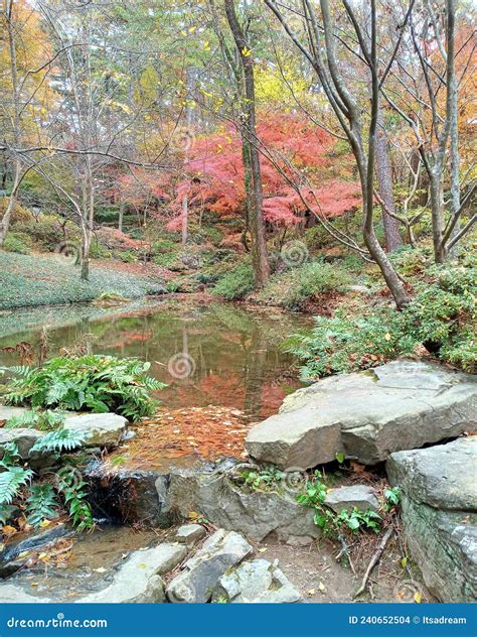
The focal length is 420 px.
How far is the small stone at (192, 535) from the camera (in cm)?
246.5
